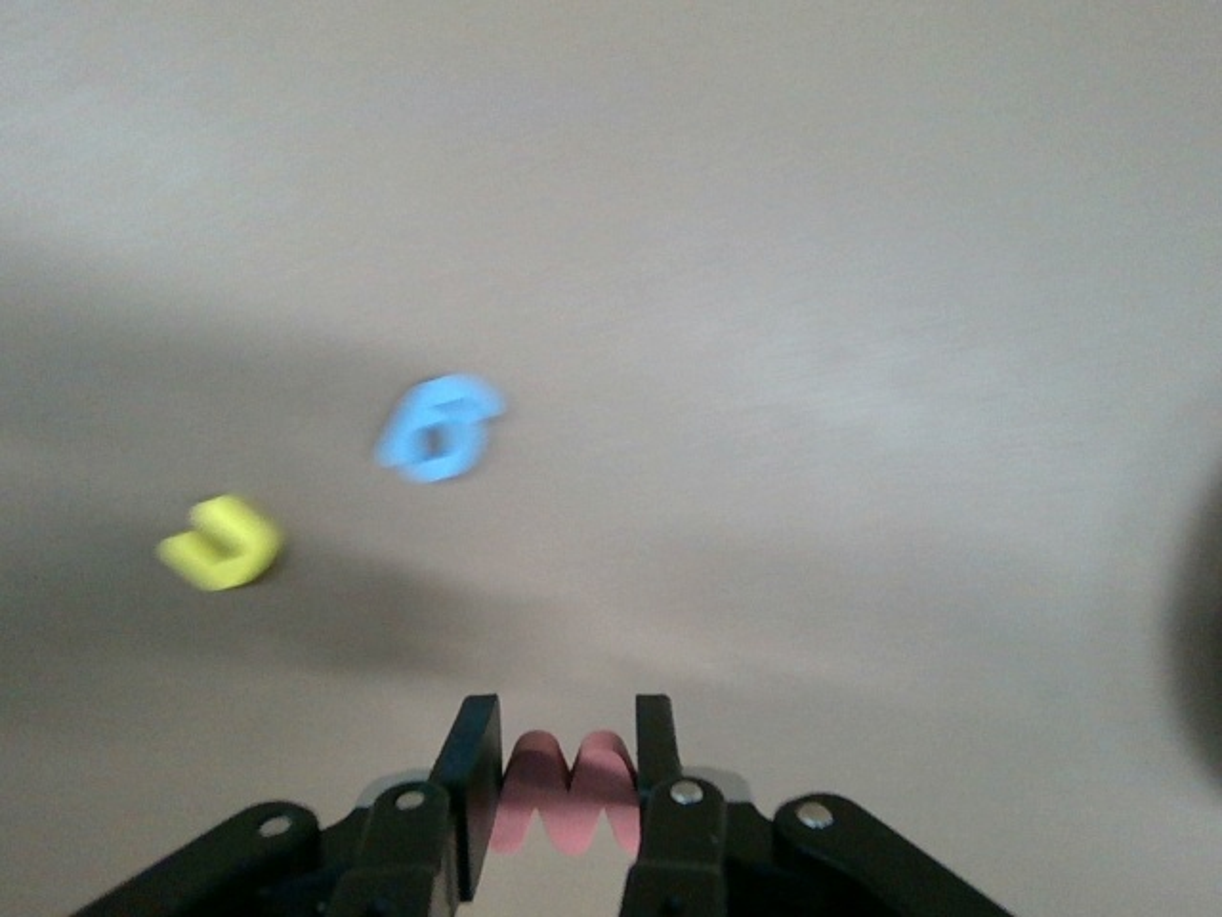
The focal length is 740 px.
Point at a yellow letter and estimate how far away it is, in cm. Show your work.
Pixel: (222, 541)
Edges: (189, 514), (257, 579)
Size in pixels = sqrt((257 - 189)^2 + (579 - 514)^2) = 94 px
Physical size: about 3.0 cm
Depth = focal length * physical size / size in pixels = 740 * 3.0 / 94 = 23.6 cm
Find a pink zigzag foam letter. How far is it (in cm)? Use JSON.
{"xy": [568, 795], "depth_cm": 14.7}
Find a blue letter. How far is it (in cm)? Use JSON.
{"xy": [442, 425], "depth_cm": 22.8}
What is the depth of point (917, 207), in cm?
24.4
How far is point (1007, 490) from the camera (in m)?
0.261
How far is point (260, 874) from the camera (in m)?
0.099
